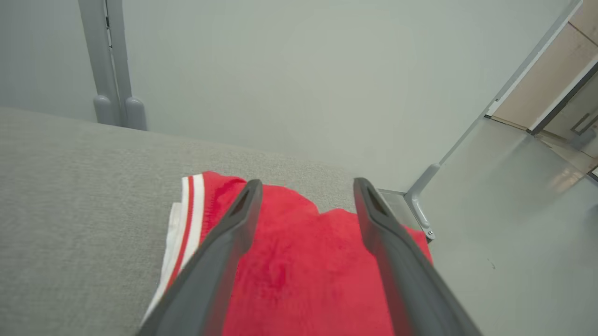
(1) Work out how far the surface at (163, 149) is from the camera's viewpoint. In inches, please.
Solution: 11.3in
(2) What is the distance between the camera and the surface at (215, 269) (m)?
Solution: 0.066m
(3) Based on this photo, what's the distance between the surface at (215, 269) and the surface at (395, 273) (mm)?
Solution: 53mm
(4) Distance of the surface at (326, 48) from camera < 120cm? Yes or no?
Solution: yes
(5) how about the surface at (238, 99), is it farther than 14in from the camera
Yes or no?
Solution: yes
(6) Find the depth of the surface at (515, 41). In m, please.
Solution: 0.580m
